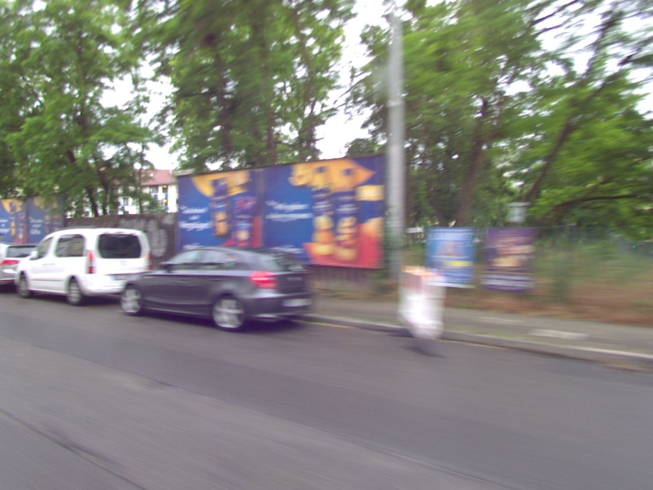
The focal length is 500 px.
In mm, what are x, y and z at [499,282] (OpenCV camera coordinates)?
(3258, 688, 10020)

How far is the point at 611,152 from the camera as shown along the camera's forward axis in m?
18.0

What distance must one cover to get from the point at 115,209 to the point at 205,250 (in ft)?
33.2

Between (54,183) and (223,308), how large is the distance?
43.5ft

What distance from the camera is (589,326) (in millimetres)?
9071

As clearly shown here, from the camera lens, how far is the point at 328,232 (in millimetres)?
12251

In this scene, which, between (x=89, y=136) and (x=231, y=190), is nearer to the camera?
(x=231, y=190)

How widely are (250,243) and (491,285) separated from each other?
20.3 ft

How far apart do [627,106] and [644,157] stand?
119 inches

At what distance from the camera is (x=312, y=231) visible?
12524 mm

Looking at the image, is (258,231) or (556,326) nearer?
(556,326)

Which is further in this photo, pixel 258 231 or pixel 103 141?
pixel 103 141

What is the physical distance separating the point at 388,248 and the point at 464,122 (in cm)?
1501

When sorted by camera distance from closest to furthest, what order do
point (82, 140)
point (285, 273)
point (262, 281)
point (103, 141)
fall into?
point (262, 281) < point (285, 273) < point (103, 141) < point (82, 140)

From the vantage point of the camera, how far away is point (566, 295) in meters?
9.52

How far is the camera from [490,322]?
9498mm

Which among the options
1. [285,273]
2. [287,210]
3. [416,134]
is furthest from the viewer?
[416,134]

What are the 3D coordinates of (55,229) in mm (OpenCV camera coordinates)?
(-11624, -624, 20150)

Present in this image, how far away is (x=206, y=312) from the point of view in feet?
27.1

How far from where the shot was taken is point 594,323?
9097 mm

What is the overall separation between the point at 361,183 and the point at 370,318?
3.31 meters

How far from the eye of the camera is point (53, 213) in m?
17.1

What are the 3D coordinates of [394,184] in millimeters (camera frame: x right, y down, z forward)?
(1493, -1312, 11380)
